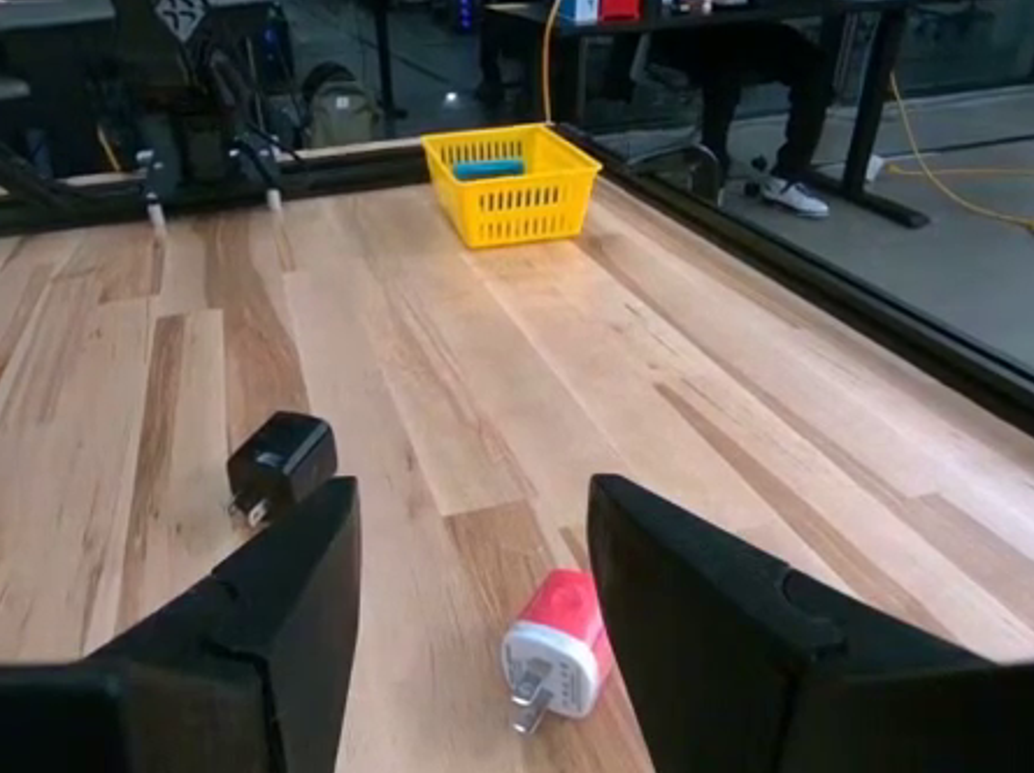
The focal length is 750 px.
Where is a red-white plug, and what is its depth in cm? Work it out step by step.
Location: (554, 651)
Opposite edges: (543, 586), (567, 716)
Size in pixels = sqrt((567 - 543)^2 + (716 - 586)^2) = 132 px
True size: about 3.9 cm
Distance from the camera = focal length * true size / size in pixels = 750 * 3.9 / 132 = 22.2 cm
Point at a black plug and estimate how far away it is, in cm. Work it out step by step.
Location: (279, 465)
Opposite edges: (229, 504), (329, 425)
Size in pixels = sqrt((329 - 229)^2 + (504 - 425)^2) = 127 px
True size: about 5.5 cm
Distance from the camera = focal length * true size / size in pixels = 750 * 5.5 / 127 = 32.5 cm
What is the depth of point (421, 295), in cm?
53.0
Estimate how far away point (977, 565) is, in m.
0.279
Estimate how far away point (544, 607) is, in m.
0.235
